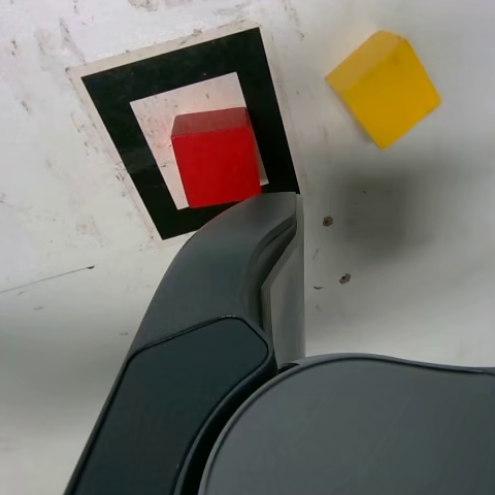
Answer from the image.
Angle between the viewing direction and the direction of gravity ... 33 degrees
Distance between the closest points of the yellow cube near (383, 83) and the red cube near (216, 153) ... 0.047 m
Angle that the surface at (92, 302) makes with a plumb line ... 90 degrees
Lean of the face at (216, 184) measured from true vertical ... 88 degrees
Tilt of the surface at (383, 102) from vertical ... 88 degrees
